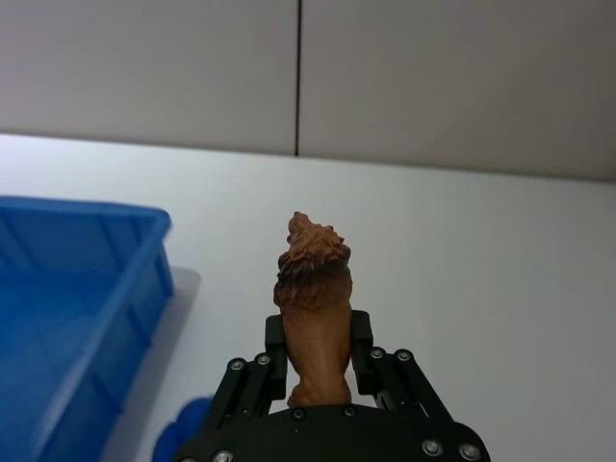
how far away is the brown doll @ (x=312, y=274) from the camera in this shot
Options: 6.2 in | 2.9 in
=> 6.2 in
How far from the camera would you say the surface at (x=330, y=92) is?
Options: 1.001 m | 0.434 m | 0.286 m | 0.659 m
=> 0.434 m
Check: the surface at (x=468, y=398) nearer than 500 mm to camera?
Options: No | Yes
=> Yes
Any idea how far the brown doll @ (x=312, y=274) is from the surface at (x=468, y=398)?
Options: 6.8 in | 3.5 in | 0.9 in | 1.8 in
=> 6.8 in
